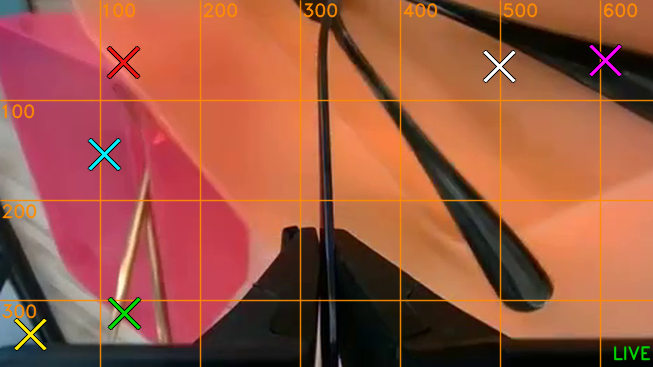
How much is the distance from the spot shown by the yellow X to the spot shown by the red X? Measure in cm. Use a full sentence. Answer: The 3D distance between the spot shown by the yellow X and the spot shown by the red X comes to 80.4 cm.
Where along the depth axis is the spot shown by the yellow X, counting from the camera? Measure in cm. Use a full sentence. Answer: Looking through the camera, the spot shown by the yellow X is about 74.3 cm away.
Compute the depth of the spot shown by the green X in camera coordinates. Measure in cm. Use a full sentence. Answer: Along the camera's viewing axis, the spot shown by the green X is 28.3 cm out.
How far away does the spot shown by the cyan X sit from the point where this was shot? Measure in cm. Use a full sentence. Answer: Seen from the camera, the spot shown by the cyan X lies at a depth of 29.3 cm.
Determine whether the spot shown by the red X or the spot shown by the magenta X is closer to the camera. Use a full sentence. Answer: Between the spot shown by the red X and the spot shown by the magenta X, the one more in the foreground is the spot shown by the magenta X.
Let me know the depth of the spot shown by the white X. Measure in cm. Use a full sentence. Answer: From where the picture was taken, the spot shown by the white X is about 14.8 cm away.
